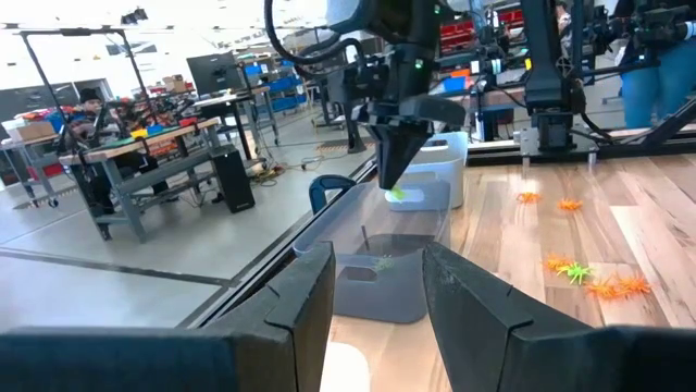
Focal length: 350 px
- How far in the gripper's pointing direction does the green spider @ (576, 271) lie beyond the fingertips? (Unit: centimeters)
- Estimated 22.3cm.
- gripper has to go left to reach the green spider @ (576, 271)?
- Nope.
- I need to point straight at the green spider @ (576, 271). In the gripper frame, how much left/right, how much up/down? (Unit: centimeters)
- You'd move 22.7cm right and 14.1cm down.
